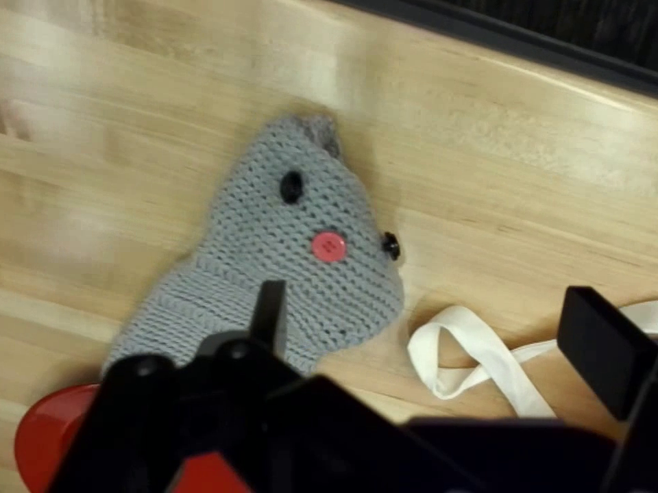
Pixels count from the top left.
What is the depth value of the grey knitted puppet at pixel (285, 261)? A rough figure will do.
Somewhere near 12 inches.
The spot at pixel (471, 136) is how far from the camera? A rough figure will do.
Estimated at 11 inches.
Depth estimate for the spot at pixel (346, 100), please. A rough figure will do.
11 inches, roughly.
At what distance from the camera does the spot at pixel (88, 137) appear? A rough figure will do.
It's roughly 13 inches from the lens.
